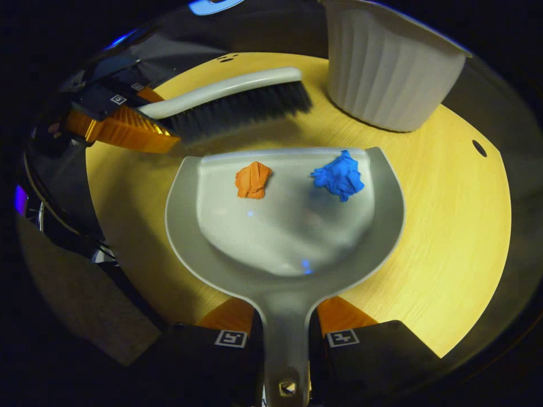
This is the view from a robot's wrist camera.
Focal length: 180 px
Q1. Treated as a south-up map, would the grey dustpan seen at (283, 242) lie to the north of the orange crumpled scrap seen at (253, 180)? Format: JSON
A1. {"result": "yes"}

Q2. After applying np.flipud to the image, which would appear lower, the orange crumpled scrap seen at (253, 180) or the grey dustpan seen at (283, 242)? Format: JSON
A2. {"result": "the orange crumpled scrap"}

